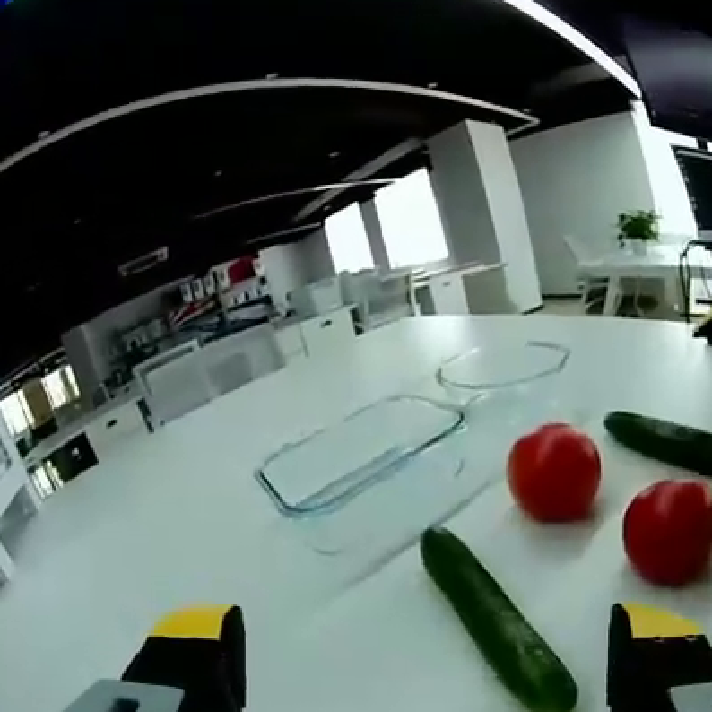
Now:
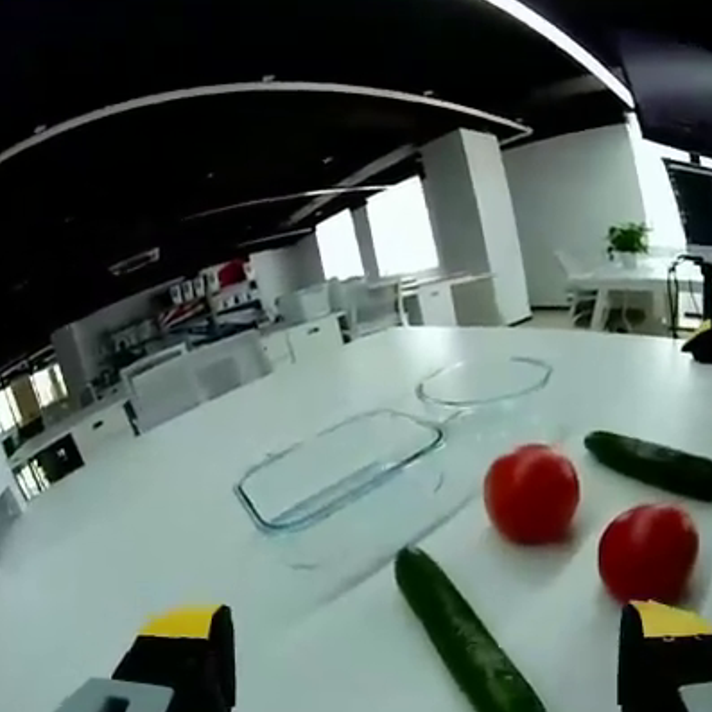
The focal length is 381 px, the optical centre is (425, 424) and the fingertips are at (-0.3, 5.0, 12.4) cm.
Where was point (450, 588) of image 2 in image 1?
[477, 567]
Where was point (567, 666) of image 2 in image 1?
[595, 641]
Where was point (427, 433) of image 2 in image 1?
[448, 416]
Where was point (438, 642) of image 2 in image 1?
[466, 620]
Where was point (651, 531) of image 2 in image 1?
[674, 507]
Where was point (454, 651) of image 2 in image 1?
[482, 628]
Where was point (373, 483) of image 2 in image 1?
[395, 466]
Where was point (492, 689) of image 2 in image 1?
[523, 665]
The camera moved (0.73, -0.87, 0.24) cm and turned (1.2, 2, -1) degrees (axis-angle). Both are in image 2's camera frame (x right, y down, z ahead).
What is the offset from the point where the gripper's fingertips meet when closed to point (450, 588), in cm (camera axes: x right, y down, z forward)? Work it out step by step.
Match in image 1: (477, 567)
Lens distortion: too large to triangulate
Estimated depth ~ 21.9 cm
Right of the camera ~ 1.5 cm
Down from the camera ~ 10.1 cm
Offset = (right, down, depth) - fingertips = (1.5, 10.1, 21.9) - (-0.3, 5.0, 12.4) = (1.8, 5.1, 9.5) cm
Between the fingers? no
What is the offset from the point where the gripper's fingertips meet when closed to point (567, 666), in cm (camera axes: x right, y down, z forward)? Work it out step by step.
Match in image 1: (595, 641)
Lens distortion: too large to triangulate
Estimated depth ~ 17.5 cm
Right of the camera ~ 8.2 cm
Down from the camera ~ 13.9 cm
Offset = (right, down, depth) - fingertips = (8.2, 13.9, 17.5) - (-0.3, 5.0, 12.4) = (8.5, 8.9, 5.1) cm
Between the fingers? no
